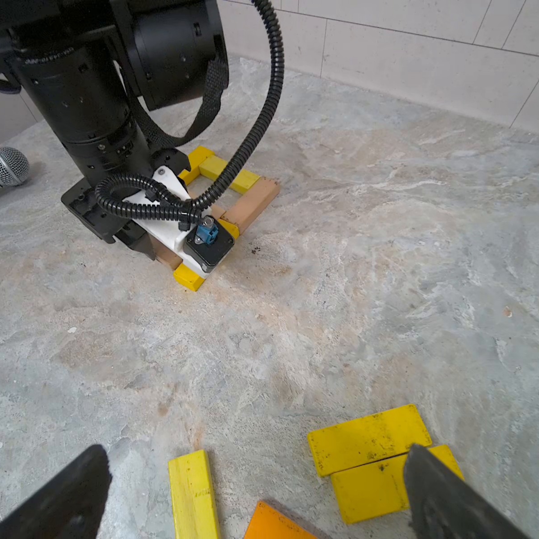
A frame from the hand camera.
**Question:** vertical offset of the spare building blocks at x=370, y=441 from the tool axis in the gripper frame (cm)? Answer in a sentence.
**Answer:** You'd move 11.9 centimeters down.

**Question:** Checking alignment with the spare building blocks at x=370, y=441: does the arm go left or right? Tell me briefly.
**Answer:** Easy: right.

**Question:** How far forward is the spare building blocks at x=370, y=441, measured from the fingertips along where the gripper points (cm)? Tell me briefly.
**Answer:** 9.8 centimeters more.

